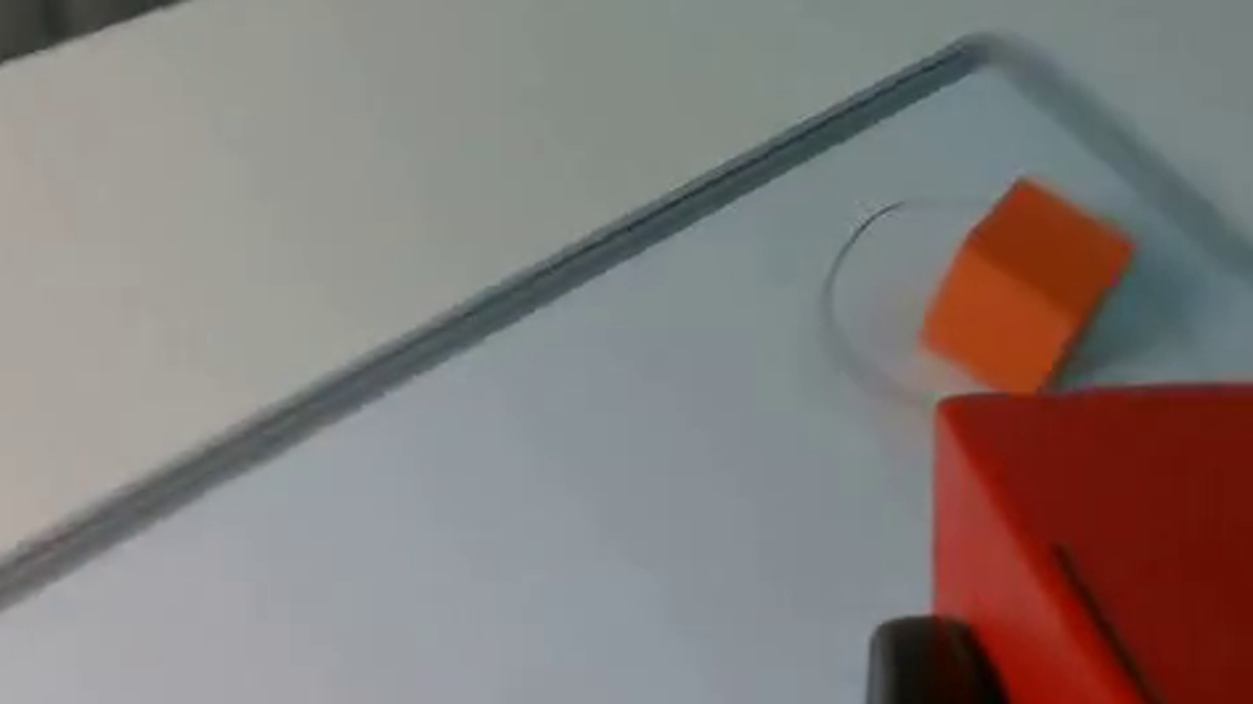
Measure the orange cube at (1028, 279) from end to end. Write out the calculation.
Actual size ~ 7.2 cm
Edge pixels: (967, 371), (1076, 208)
Apparent size = sqrt((1076 - 967)**2 + (371 - 208)**2) = 196 px
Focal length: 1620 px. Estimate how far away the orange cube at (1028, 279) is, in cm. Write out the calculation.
Depth = focal length * actual size / apparent size = 1620 * 7.2 / 196 = 59.5 cm
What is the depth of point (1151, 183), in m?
0.690
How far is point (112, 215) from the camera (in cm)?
59.0
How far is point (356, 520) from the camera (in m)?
0.524
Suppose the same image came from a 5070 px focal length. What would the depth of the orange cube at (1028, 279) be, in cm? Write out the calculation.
Depth = focal length * actual size / apparent size = 5070 * 7.2 / 196 = 186.2 cm
